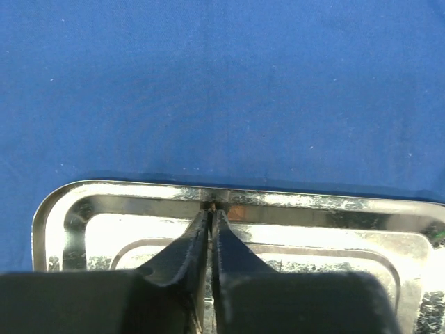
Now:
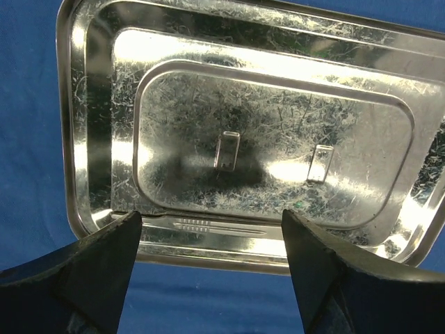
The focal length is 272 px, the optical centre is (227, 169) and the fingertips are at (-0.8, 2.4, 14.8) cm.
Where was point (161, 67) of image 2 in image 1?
[133, 243]
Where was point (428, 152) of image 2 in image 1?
[421, 301]
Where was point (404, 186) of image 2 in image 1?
out of view
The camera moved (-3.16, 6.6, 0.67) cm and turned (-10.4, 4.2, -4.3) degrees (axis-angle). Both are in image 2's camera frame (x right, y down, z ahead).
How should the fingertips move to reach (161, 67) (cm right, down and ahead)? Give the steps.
Match in image 1: (133, 243)
Lens distortion: small
Without the rotation = (133, 243) rotated by (10.4, -4.2, 4.3) degrees = (110, 185)
Parallax in y = 185 − 67 = 118 px
Pixels from centre = 185 − 169 = 16 px
Depth = (focal length × move down − pixels from centre × move ahead) ÷ parallax = (272 × 6.6 − 16 × 0.67) ÷ 118 = (1795.2 − 10.72) ÷ 118 = 1784.48 ÷ 118 = 15.1 cm
Right of the camera = (x − centre x) × depth ÷ focal length = (161 − 227) × 15.1 ÷ 272 = -3.7 cm
Down from the camera = (y − centre y) × depth ÷ focal length = (67 − 169) × 15.1 ÷ 272 = -5.7 cm
Offset = (right, down, depth) − fingertips = (-3.7, -5.7, 15.1) − (-0.8, 2.4, 14.8) = (-2.9, -8.1, 0.3) cm
Between the fingers? no
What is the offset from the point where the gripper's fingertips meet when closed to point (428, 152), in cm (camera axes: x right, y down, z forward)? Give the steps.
Match in image 1: (421, 301)
Lens distortion: small
Without the rotation = (421, 301) rotated by (10.4, -4.2, 4.3) degrees = (373, 252)
Parallax in y = 252 − 152 = 100 px
Pixels from centre = 252 − 169 = 83 px
Depth = (focal length × move down − pixels from centre × move ahead) ÷ parallax = (272 × 6.6 − 83 × 0.67) ÷ 100 = (1795.2 − 55.61) ÷ 100 = 1739.59 ÷ 100 = 17.4 cm
Right of the camera ≈ 13.1 cm
Down from the camera ≈ -1.1 cm
Offset = (right, down, depth) − fingertips = (13.1, -1.1, 17.4) − (-0.8, 2.4, 14.8) = (13.9, -3.5, 2.6) cm
Between the fingers? no
